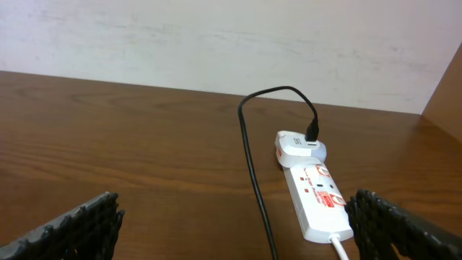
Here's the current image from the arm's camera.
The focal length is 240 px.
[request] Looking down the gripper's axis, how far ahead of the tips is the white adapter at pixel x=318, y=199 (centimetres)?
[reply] 16.6
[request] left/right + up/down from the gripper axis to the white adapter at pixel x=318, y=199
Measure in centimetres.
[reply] 11.5 to the right, 13.8 down
